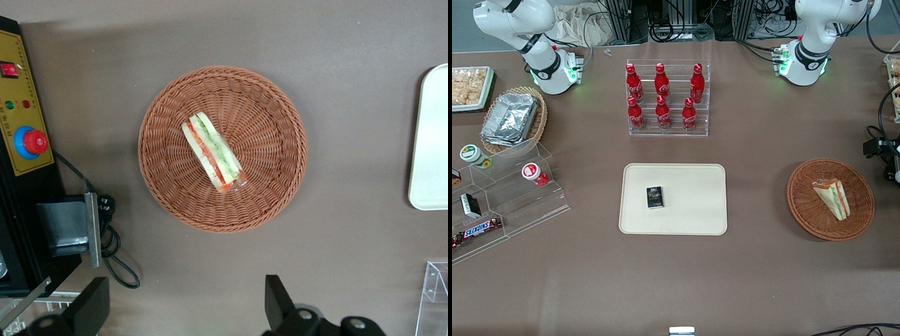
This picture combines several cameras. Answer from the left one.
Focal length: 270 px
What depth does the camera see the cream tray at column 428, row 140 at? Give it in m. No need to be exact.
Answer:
0.48 metres
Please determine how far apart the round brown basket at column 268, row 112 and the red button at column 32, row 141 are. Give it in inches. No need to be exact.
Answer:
17 inches
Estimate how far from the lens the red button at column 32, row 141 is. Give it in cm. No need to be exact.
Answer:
47 centimetres
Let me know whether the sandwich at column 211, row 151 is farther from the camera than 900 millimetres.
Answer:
No
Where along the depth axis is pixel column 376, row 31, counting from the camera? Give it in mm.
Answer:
447 millimetres
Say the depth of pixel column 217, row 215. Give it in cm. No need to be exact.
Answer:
52 centimetres
